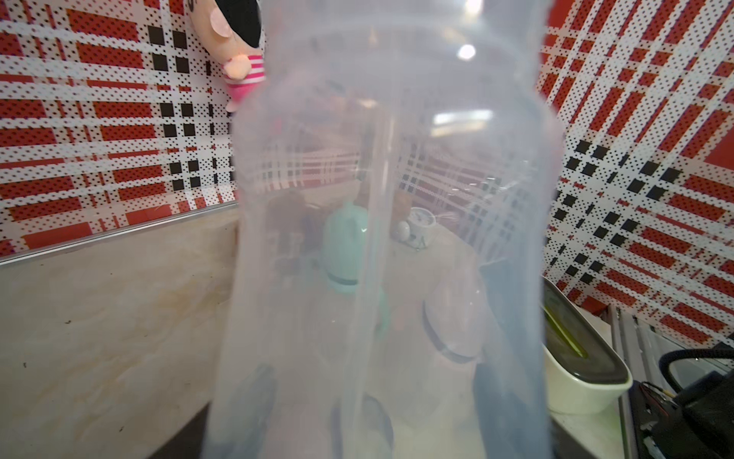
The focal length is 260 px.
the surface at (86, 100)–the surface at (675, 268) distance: 40 inches
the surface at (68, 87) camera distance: 14 inches
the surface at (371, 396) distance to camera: 11 inches
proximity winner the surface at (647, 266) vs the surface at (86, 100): the surface at (86, 100)
